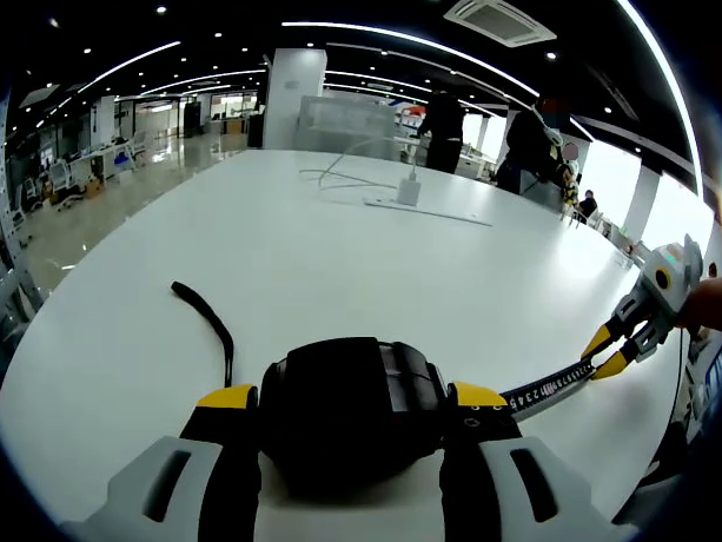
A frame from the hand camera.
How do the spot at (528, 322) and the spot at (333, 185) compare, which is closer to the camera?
Going with the spot at (528, 322).
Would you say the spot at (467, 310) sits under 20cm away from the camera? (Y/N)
N.
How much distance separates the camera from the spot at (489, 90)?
412.8cm or so.
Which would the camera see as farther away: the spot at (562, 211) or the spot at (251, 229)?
I think the spot at (562, 211).
